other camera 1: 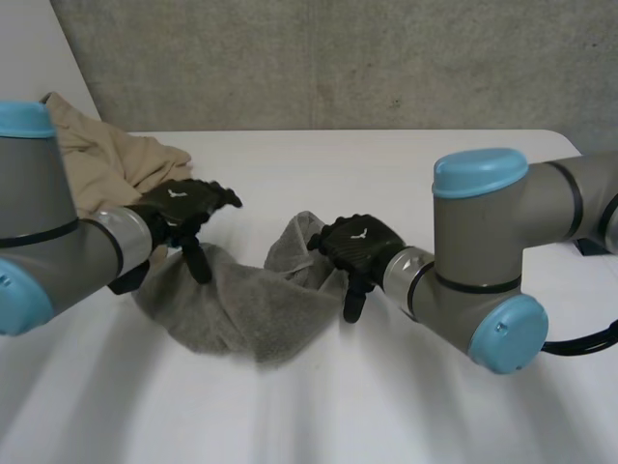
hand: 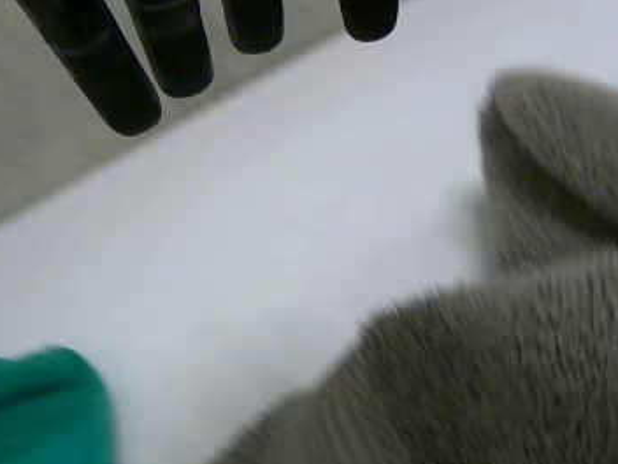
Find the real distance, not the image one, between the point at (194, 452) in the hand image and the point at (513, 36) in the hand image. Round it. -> approx. 43 centimetres
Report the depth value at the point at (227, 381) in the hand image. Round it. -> approx. 30 centimetres
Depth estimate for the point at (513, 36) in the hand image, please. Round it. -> approx. 55 centimetres
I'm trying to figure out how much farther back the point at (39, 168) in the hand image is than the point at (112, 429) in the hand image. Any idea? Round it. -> approx. 32 centimetres
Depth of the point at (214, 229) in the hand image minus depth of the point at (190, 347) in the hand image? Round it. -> approx. 11 centimetres
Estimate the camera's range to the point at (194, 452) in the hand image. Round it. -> approx. 27 centimetres
